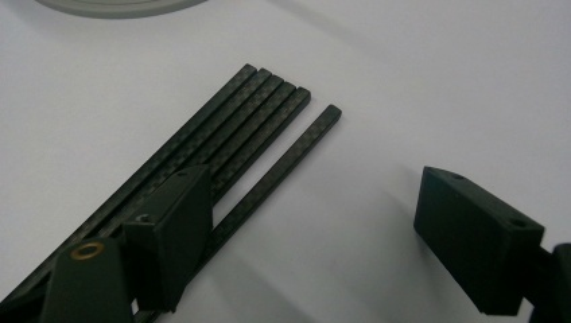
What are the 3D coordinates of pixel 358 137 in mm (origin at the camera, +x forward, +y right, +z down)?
(120, 30, -10)

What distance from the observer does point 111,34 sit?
0.479ft

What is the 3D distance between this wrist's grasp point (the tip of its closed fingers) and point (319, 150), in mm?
13

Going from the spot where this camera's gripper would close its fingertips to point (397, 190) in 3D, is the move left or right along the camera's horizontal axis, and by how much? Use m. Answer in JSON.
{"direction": "right", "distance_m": 0.034}

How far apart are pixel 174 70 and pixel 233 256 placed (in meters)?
0.089

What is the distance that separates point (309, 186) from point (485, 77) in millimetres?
100

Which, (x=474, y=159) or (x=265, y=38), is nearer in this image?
(x=474, y=159)

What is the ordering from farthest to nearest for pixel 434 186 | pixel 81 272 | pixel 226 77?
pixel 226 77 > pixel 434 186 > pixel 81 272

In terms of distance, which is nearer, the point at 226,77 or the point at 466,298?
the point at 466,298

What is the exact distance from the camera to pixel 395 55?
0.141 m

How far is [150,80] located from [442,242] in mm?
131

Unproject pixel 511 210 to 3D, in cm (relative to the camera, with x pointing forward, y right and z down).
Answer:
(6.5, 5.1, 1.1)

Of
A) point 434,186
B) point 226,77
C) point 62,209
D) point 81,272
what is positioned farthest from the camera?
point 226,77

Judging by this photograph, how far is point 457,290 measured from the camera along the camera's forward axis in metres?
0.096

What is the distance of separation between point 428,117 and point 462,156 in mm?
21

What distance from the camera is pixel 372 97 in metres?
0.130

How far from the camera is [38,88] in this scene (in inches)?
5.15

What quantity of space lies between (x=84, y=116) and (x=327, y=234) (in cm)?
11.3

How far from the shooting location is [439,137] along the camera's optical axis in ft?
0.396

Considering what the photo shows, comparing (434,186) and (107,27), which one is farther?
(107,27)

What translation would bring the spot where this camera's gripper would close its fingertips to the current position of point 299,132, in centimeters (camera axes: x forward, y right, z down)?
(0.9, -0.3, -1.8)

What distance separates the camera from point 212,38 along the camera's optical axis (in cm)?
14.5

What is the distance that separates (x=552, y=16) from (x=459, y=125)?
95 mm

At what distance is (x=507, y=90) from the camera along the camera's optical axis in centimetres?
13.2

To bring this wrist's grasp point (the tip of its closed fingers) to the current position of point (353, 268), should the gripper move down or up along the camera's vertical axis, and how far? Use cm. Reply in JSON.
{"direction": "down", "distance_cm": 3.0}

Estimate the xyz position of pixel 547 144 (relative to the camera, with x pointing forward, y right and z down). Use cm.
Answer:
(12.0, 10.8, -0.7)

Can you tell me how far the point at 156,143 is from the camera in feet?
0.390
